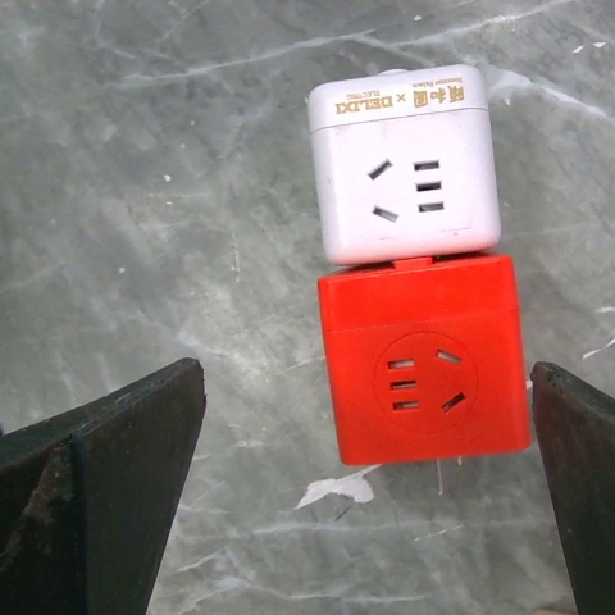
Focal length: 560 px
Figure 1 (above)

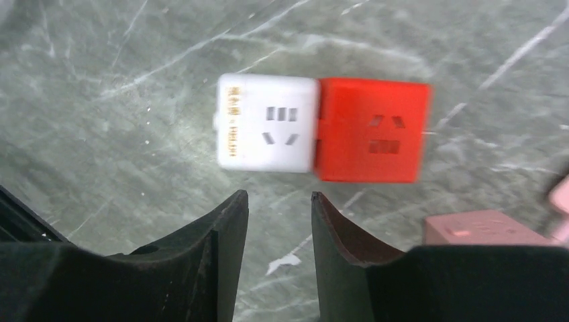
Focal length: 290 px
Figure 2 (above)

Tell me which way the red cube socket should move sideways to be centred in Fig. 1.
Left.

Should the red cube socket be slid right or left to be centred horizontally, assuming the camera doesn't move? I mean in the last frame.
Left.

